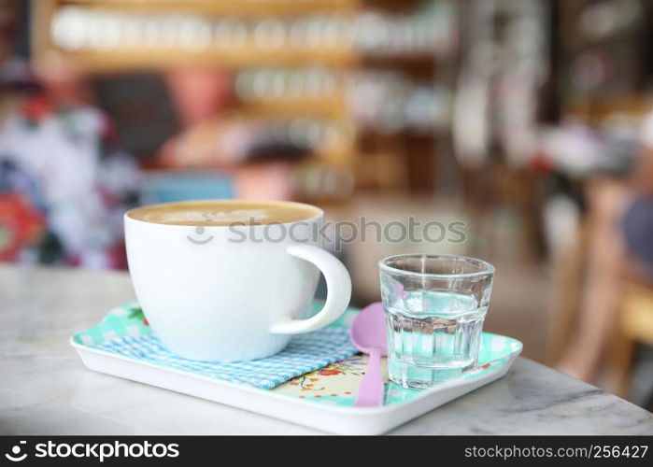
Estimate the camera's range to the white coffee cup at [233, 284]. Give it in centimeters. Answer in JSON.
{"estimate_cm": 58.5}
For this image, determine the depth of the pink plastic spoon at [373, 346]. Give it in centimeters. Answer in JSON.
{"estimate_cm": 63.1}
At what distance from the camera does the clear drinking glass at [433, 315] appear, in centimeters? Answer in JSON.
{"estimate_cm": 58.6}
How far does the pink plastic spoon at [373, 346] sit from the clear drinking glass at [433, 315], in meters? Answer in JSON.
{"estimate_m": 0.058}
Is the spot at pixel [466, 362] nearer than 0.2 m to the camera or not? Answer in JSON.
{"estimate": false}
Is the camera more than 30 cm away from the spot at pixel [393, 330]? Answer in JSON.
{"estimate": true}
